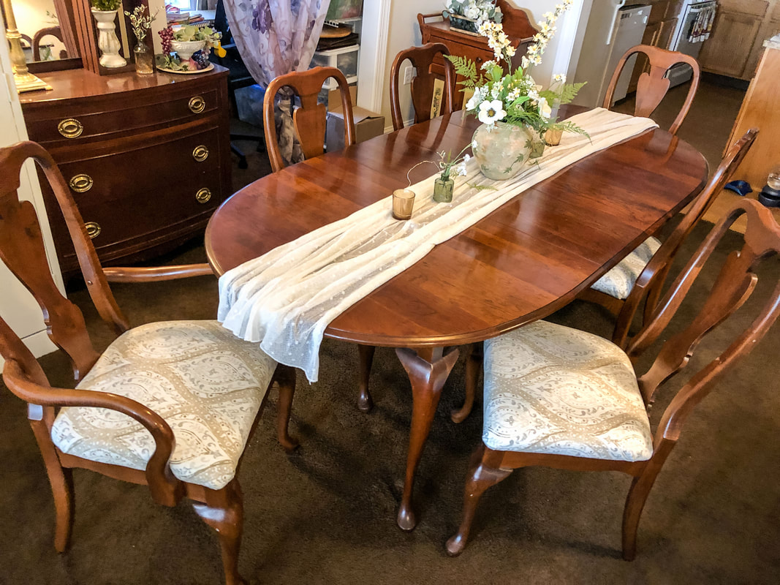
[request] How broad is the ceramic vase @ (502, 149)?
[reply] 0.25m
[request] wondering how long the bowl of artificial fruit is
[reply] 0.32m
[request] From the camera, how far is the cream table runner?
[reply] 2.71m
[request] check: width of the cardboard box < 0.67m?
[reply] yes
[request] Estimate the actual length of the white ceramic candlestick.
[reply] 0.27m
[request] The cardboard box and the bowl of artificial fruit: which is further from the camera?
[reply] the cardboard box
